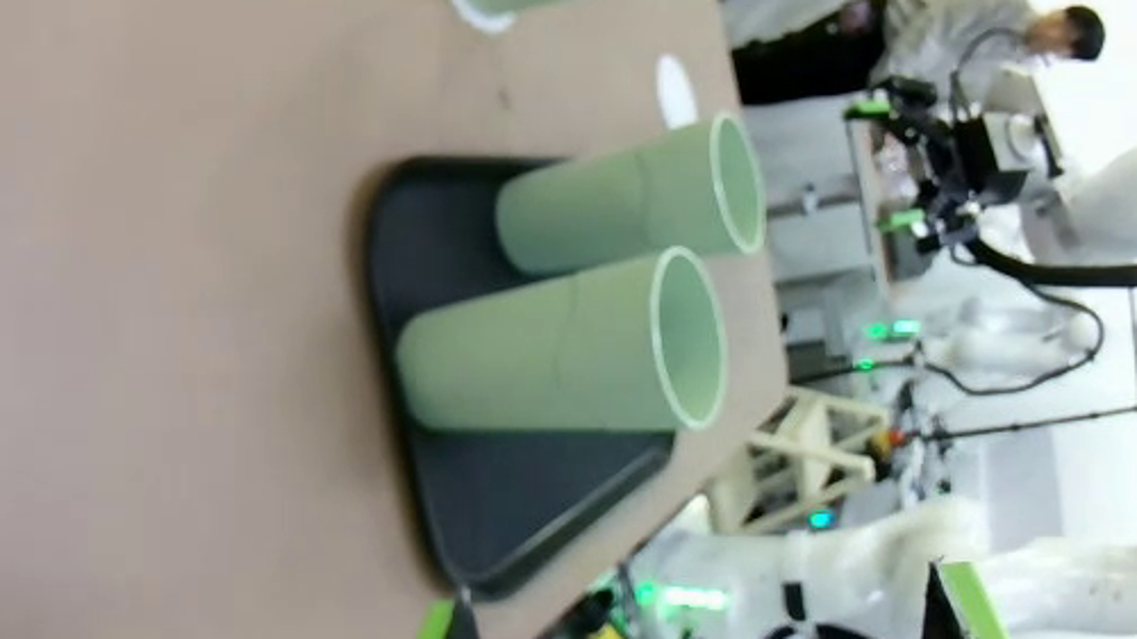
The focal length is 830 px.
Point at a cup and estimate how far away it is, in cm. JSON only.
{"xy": [612, 349], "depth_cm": 36.5}
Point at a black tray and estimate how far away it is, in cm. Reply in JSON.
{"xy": [505, 499], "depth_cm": 50.5}
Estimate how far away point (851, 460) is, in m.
1.92
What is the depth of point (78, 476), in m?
0.26
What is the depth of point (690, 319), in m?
0.43
